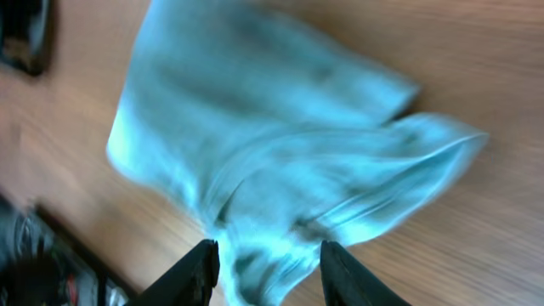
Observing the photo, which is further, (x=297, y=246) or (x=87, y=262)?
(x=87, y=262)

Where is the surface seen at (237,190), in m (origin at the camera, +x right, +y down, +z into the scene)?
(-0.023, 0.028, 0.197)

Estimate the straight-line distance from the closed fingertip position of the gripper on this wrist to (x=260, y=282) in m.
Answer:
0.118

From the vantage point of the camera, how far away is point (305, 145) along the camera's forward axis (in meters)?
0.172

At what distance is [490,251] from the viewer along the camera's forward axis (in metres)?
0.153

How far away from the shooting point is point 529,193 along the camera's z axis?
0.461 feet

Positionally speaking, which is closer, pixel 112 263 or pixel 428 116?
pixel 428 116

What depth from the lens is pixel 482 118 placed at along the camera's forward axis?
0.478ft

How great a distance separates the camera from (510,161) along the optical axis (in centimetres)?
14.3

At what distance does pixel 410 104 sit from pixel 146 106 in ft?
0.605

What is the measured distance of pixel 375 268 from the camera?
188 millimetres

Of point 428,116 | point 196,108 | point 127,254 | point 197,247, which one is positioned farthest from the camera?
point 127,254

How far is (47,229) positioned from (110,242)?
14.5cm

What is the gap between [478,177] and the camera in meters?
0.151

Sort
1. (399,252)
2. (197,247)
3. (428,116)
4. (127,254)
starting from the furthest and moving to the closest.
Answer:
(127,254) → (399,252) → (428,116) → (197,247)

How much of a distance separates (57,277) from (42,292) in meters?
0.022

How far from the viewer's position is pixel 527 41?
5.23 inches

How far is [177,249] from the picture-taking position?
29.6 centimetres

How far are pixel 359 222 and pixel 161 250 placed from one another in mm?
244

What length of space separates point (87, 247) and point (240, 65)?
0.389 metres

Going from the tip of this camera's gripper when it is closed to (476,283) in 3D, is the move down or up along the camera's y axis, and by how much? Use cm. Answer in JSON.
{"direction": "down", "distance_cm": 4.1}

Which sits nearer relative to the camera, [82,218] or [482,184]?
[482,184]

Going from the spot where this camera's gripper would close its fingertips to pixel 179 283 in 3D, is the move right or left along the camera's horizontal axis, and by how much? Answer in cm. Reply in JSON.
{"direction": "left", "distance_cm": 2.0}

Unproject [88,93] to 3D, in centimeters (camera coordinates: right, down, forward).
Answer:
(-22.6, -7.3, 34.2)

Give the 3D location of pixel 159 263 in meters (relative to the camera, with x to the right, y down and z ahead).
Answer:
(-0.128, 0.130, 0.318)

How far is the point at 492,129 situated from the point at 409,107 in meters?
0.042

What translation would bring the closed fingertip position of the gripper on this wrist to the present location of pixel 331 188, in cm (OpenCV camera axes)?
(3.7, -1.3, 6.9)
